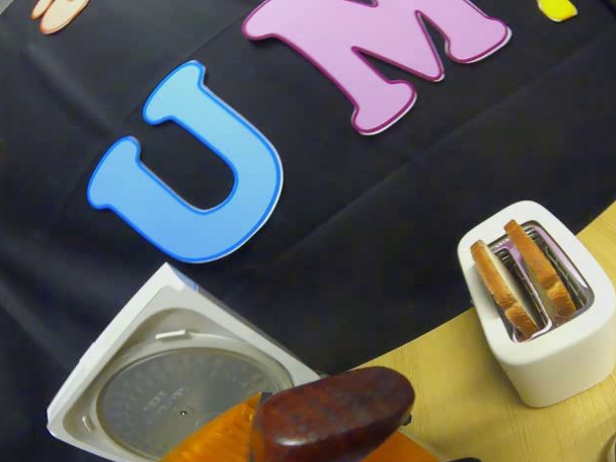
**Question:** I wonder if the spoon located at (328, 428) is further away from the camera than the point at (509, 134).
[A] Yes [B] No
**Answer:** B

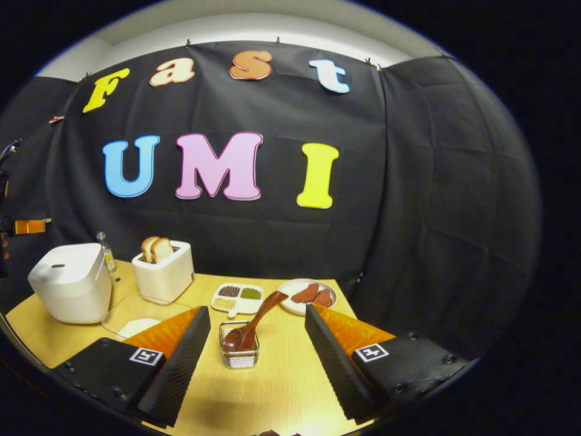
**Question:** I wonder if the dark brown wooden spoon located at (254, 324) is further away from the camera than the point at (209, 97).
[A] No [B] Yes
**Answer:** A

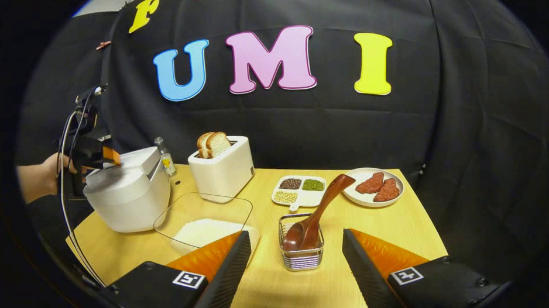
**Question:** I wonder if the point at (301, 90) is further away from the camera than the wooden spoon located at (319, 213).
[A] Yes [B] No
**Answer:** A

